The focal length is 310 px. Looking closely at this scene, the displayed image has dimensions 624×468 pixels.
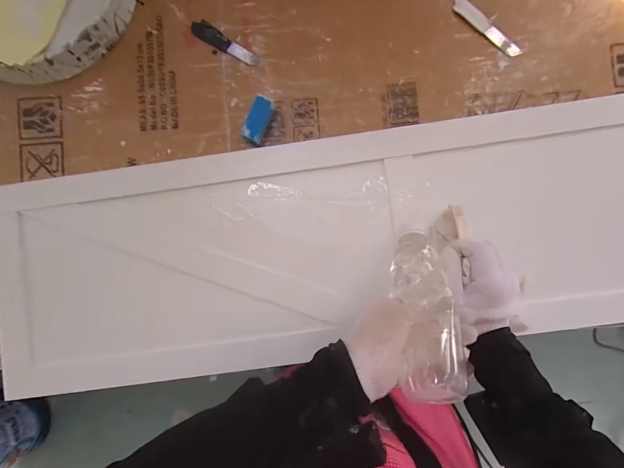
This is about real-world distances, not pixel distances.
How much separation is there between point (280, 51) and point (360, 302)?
0.381 meters

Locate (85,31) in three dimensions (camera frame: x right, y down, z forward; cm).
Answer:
(-30.0, -26.8, 41.6)

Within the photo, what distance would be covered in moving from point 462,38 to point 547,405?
1.545 feet

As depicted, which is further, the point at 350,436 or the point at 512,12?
the point at 512,12

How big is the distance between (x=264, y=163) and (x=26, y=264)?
0.360 metres

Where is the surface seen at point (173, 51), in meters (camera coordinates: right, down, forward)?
(-0.200, -0.265, 0.456)

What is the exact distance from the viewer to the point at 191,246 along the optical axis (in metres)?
0.461

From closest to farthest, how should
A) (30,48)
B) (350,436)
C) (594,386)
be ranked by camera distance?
(350,436)
(30,48)
(594,386)

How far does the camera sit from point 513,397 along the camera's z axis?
0.316 metres

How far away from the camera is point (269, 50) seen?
0.456 metres

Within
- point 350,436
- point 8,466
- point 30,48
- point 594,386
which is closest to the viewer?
point 350,436

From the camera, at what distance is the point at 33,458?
1124 millimetres

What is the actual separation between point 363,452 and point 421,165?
34.5 cm

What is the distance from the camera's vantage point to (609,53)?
0.444m

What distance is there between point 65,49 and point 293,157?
33.7 centimetres

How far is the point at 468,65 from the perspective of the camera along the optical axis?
1.482ft

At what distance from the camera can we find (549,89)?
17.68 inches

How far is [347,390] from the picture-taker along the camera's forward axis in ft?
0.884

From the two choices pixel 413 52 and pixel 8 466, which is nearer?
pixel 413 52

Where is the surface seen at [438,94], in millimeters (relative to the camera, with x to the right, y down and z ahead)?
(181, -201, 452)

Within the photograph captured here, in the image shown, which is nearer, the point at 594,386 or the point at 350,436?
the point at 350,436

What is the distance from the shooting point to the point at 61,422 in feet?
3.842

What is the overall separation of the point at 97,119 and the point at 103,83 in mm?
53
